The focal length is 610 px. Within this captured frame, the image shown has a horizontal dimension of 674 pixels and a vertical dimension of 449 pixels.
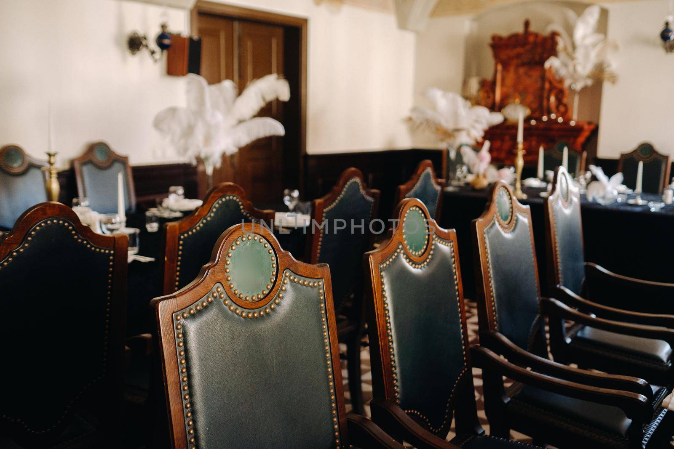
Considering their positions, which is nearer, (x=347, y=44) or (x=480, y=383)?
(x=480, y=383)

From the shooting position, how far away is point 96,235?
5.84ft

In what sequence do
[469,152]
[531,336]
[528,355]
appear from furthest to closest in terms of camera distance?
[469,152], [531,336], [528,355]

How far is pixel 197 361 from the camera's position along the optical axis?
110 centimetres

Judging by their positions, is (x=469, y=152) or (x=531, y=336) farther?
(x=469, y=152)

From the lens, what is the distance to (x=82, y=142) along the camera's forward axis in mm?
4836

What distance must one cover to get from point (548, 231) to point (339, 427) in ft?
4.83

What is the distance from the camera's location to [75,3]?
15.3 feet

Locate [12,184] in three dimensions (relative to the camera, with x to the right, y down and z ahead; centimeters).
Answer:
(-207, -26, 390)

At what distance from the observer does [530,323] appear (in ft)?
7.21

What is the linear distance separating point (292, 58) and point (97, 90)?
238cm

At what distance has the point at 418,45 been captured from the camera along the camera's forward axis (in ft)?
27.4

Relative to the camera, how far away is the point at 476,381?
327 centimetres

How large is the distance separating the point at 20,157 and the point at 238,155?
102 inches

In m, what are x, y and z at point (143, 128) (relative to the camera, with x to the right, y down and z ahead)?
(-1.66, -0.82, 5.23)

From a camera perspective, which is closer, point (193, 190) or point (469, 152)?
point (469, 152)

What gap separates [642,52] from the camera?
272 inches

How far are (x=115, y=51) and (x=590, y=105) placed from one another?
5.64 m

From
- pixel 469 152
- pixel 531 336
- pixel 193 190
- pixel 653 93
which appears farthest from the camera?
pixel 653 93

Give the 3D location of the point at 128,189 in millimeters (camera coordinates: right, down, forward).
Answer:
(-1631, -270, 4789)

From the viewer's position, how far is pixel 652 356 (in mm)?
2264

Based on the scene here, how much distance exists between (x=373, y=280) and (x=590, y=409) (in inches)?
34.0

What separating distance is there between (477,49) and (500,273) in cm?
679
